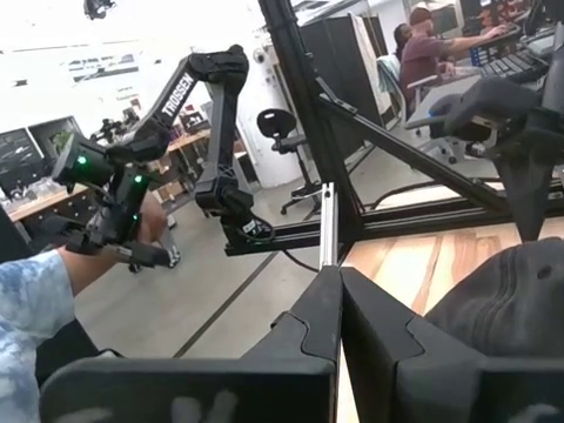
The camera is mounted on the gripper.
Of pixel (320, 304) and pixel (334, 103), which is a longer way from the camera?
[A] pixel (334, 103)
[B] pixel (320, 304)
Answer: A
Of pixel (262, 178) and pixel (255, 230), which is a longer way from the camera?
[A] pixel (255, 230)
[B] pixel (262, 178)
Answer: B
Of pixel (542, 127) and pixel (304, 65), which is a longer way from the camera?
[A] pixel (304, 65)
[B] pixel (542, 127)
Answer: A
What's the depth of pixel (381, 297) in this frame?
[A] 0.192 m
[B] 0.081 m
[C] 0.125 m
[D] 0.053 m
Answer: B
